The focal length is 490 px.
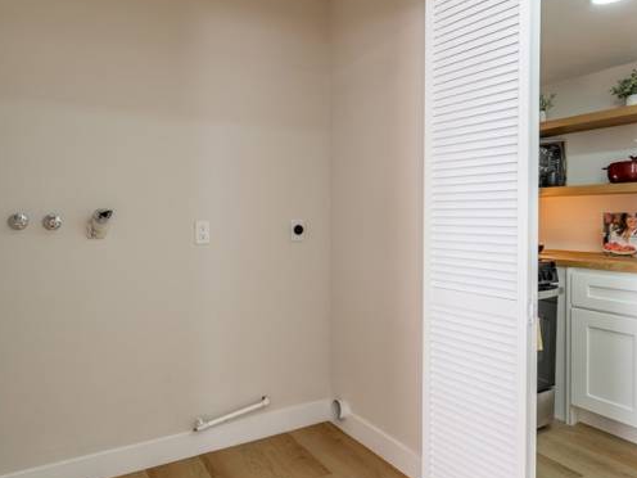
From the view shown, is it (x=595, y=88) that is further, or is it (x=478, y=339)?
(x=595, y=88)

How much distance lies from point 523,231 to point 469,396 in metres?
0.63

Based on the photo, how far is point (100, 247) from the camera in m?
2.20

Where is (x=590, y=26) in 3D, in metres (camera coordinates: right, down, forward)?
(1.40, -1.10, 2.52)

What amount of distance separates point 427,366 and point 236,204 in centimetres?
126

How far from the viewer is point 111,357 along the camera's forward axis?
2.25 meters

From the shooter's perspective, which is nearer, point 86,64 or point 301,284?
point 86,64

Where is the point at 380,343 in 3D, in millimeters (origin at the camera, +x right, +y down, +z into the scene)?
(315, 530, 2517)

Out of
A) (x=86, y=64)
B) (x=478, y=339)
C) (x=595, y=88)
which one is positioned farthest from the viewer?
(x=595, y=88)

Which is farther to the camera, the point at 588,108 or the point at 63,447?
the point at 588,108

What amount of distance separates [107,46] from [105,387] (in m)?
1.57

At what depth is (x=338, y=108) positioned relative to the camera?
109 inches

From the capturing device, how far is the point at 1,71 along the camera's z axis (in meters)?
1.95

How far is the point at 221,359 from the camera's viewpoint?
100 inches

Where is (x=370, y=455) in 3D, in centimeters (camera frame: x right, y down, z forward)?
(26, 109, 251)

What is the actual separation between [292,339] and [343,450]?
24.7 inches

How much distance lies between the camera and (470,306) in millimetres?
1770

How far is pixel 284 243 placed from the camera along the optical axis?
273 cm

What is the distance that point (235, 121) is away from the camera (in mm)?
2531

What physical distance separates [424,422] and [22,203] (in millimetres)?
1885

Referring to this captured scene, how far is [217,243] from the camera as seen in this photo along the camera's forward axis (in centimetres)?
251

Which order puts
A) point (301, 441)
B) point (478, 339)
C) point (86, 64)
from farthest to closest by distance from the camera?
1. point (301, 441)
2. point (86, 64)
3. point (478, 339)

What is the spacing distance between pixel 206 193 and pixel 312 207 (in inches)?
25.7
